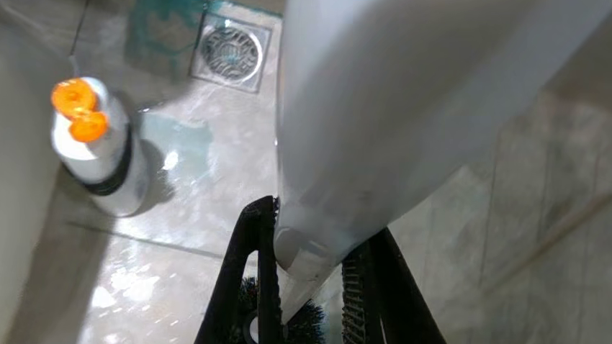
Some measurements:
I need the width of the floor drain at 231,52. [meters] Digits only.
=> 0.101
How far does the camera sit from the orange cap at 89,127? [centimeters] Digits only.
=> 34.7
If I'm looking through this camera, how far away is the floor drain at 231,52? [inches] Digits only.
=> 25.9
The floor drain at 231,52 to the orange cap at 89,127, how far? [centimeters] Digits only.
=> 36.7
